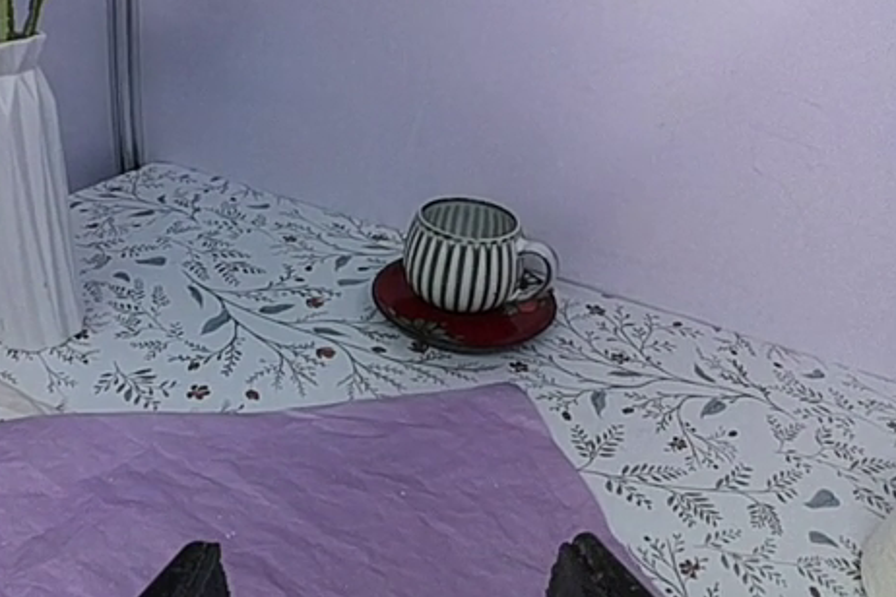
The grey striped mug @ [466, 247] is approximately 12.3 centimeters in width.
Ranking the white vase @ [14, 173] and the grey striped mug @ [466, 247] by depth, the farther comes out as the grey striped mug.
